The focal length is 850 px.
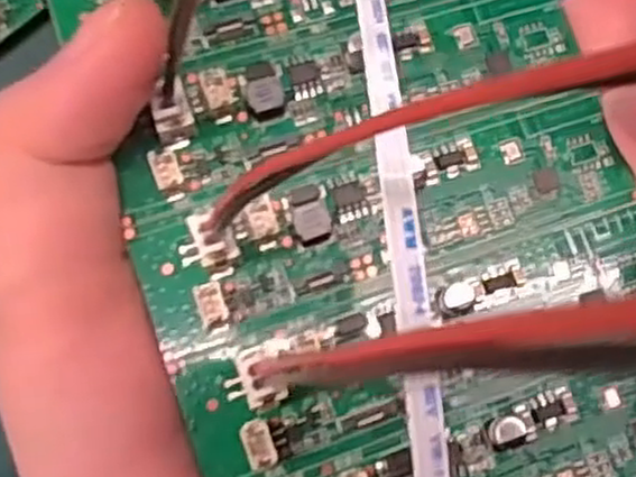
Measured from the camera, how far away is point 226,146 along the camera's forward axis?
14.0 centimetres

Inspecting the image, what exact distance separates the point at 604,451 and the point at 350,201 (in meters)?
0.06

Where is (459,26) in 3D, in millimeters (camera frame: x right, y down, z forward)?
(25, -37, 147)

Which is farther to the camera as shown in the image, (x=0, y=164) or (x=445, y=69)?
(x=445, y=69)

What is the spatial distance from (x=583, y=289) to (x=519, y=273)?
0.45 inches

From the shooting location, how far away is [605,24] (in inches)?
5.74

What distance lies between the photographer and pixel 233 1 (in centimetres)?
14.5

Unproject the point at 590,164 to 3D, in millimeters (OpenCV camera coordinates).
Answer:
(47, -13, 143)

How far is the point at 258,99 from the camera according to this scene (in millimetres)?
137

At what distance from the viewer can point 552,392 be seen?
0.13m

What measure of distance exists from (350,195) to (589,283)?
4.2cm

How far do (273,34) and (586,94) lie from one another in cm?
5.5

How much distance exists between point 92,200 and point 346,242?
3.9 cm

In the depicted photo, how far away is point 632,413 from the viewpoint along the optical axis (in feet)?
0.44

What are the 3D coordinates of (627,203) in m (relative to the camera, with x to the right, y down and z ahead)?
(0.053, -0.006, 0.142)

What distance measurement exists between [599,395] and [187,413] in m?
0.07

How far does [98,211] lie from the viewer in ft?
0.42

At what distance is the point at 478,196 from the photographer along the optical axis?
0.14 meters

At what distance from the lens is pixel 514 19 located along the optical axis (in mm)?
148
